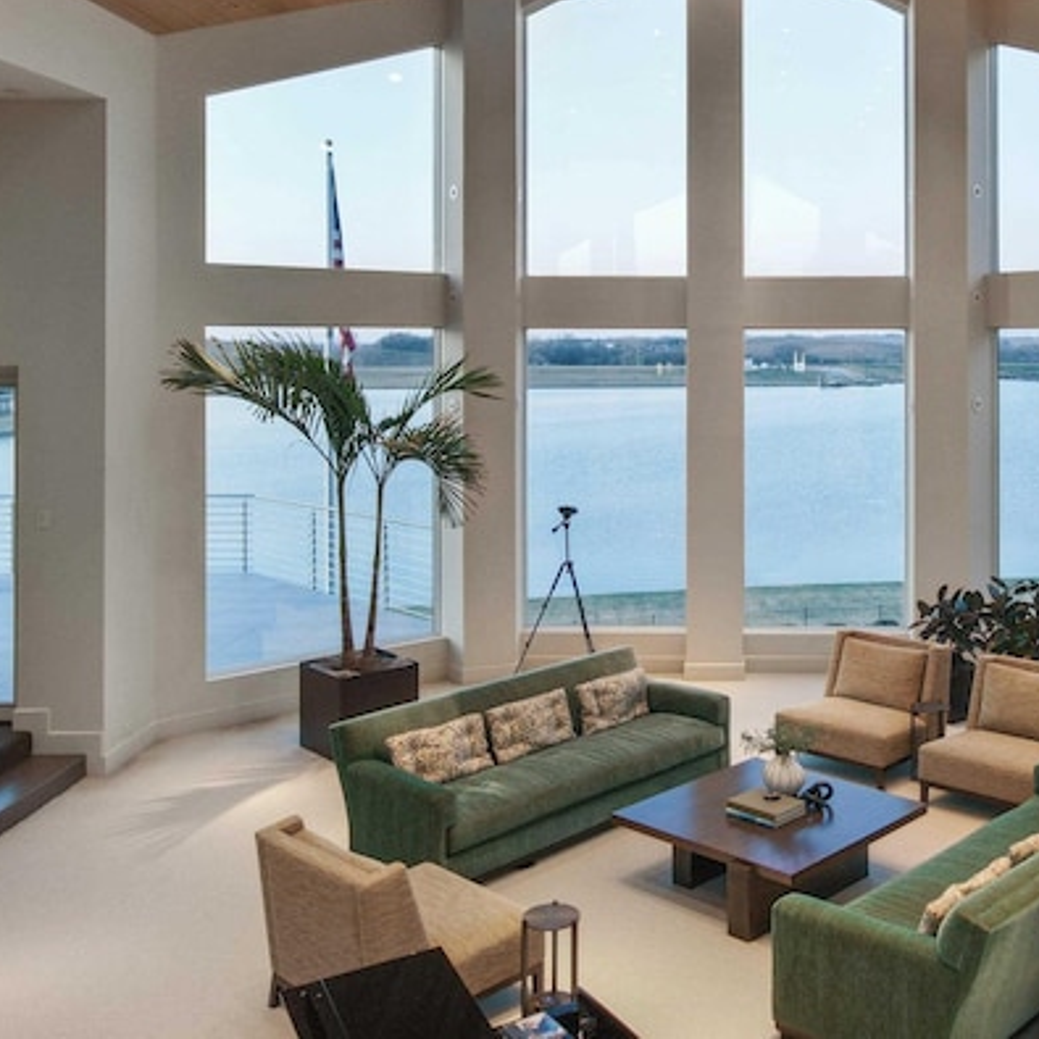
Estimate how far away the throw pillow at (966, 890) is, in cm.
412.1
